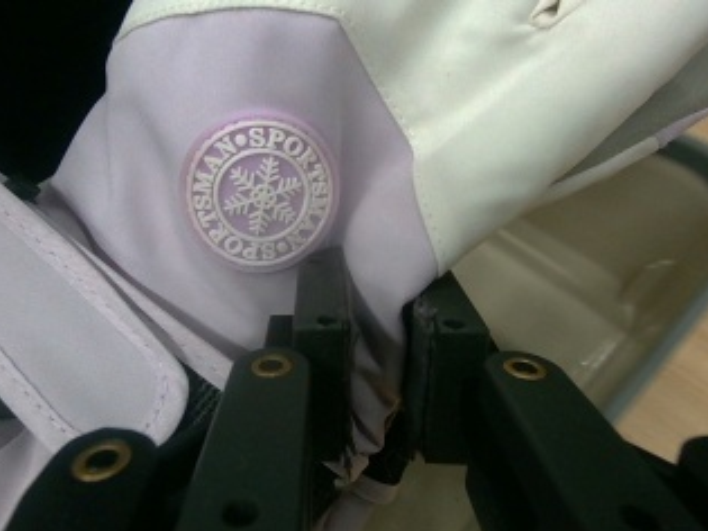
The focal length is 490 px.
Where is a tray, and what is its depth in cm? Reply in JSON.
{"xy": [657, 271], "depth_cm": 21.8}
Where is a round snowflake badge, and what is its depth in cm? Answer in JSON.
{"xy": [259, 203], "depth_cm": 8.6}
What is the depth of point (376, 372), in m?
0.094
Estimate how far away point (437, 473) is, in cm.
21.3
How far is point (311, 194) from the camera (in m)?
0.087
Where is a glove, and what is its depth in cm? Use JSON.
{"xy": [385, 124], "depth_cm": 8.8}
